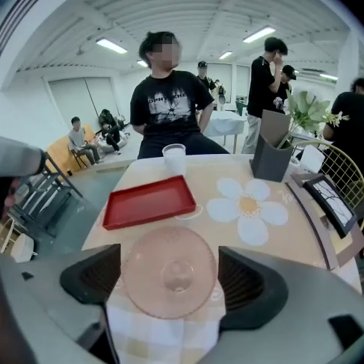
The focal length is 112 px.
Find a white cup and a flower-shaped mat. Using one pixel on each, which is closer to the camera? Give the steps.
White cup: pixel (173, 157), depth ~ 25.3 cm
Flower-shaped mat: pixel (248, 208), depth ~ 19.9 cm
Depths: 19.9 < 25.3
Answer: flower-shaped mat
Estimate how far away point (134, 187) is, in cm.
28.0
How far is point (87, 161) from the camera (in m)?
2.467
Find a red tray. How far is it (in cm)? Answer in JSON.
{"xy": [150, 202], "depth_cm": 25.1}
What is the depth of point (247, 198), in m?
0.217
